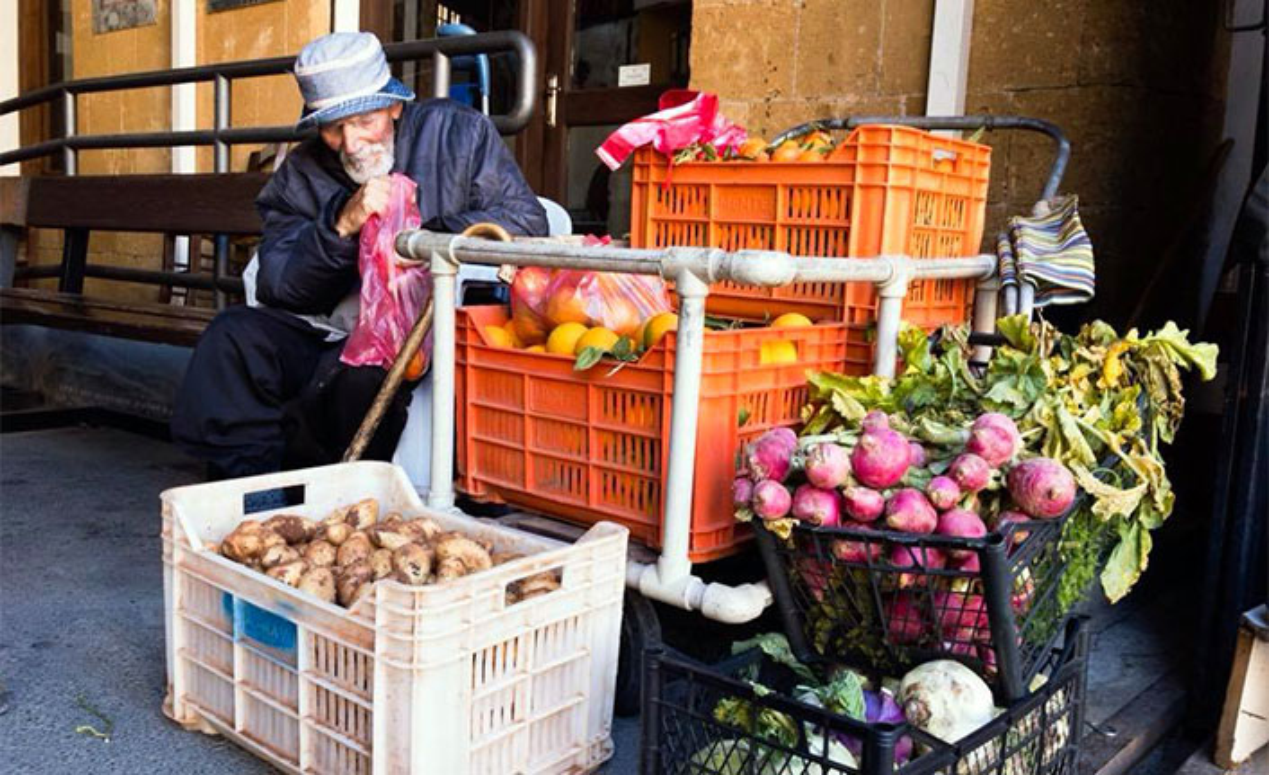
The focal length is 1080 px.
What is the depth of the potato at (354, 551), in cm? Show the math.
Endpoints: (337, 549), (373, 549)
Physical size: about 7.2 cm
Apparent size = 373 - 337 = 36 px
Distance from the camera = focal length * physical size / apparent size = 1080 * 7.2 / 36 = 216.0 cm
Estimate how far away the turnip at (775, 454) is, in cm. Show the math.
Endpoints: (780, 427), (780, 481)
Physical size: about 9.7 cm
Apparent size = 481 - 427 = 54 px
Distance from the camera = focal length * physical size / apparent size = 1080 * 9.7 / 54 = 194.0 cm
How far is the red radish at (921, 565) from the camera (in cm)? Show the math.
Endpoints: (891, 562), (947, 562)
Physical size: about 9.0 cm
Apparent size = 947 - 891 = 56 px
Distance from the camera = focal length * physical size / apparent size = 1080 * 9.0 / 56 = 173.6 cm
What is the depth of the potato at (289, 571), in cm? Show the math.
Endpoints: (269, 569), (298, 585)
Physical size: about 6.4 cm
Apparent size = sqrt((298 - 269)^2 + (585 - 569)^2) = 33 px
Distance from the camera = focal length * physical size / apparent size = 1080 * 6.4 / 33 = 209.5 cm
